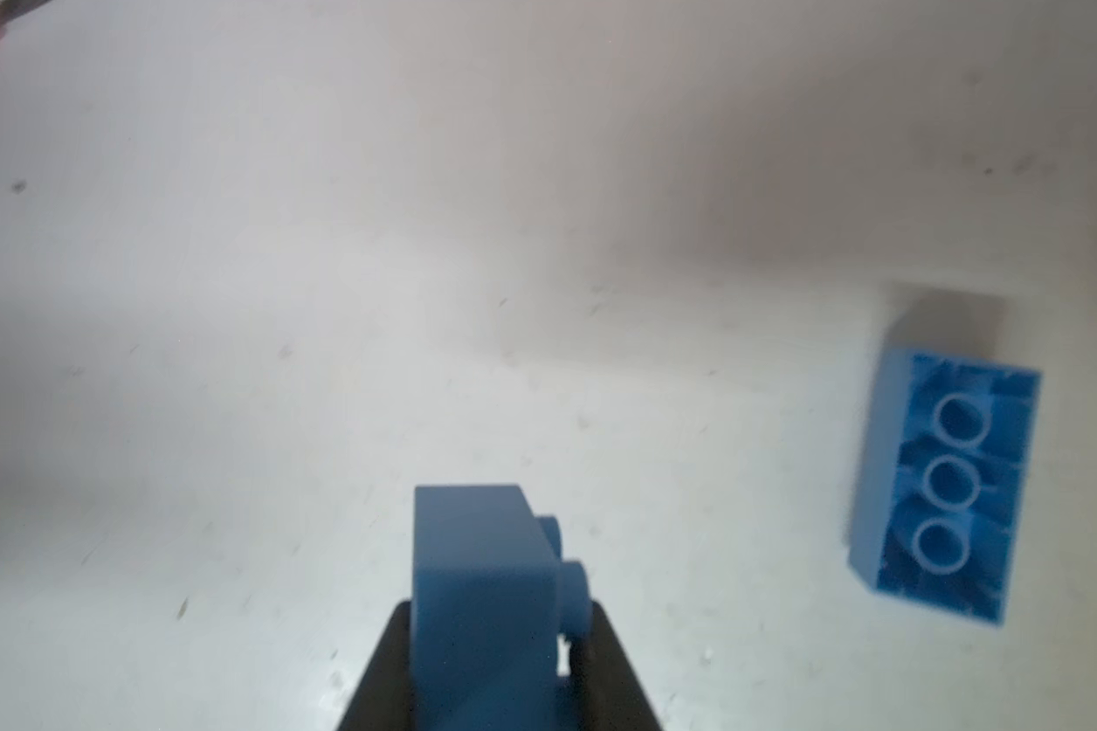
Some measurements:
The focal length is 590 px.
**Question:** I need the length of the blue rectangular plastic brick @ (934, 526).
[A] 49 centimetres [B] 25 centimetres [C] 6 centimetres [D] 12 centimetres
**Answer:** C

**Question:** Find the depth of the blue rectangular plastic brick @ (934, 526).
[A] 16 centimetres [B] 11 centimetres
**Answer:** A

